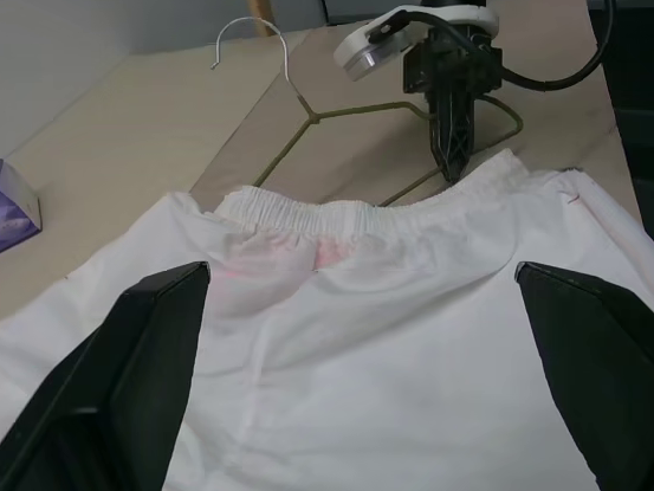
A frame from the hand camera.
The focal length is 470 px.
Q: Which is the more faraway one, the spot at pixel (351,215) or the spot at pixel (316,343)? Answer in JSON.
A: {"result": "spot at pixel (351,215)"}
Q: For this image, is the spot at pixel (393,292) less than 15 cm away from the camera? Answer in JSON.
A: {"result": false}
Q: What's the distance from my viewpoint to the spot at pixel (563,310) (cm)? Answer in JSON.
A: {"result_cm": 8.6}
